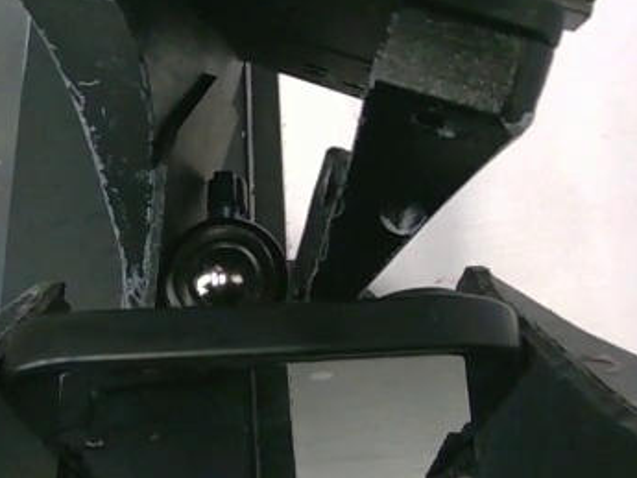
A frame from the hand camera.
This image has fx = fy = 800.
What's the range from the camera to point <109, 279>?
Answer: about 15.3 in
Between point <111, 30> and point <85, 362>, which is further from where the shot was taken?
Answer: point <111, 30>
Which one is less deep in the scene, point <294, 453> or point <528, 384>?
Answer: point <528, 384>
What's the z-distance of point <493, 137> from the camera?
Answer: about 4.8 in
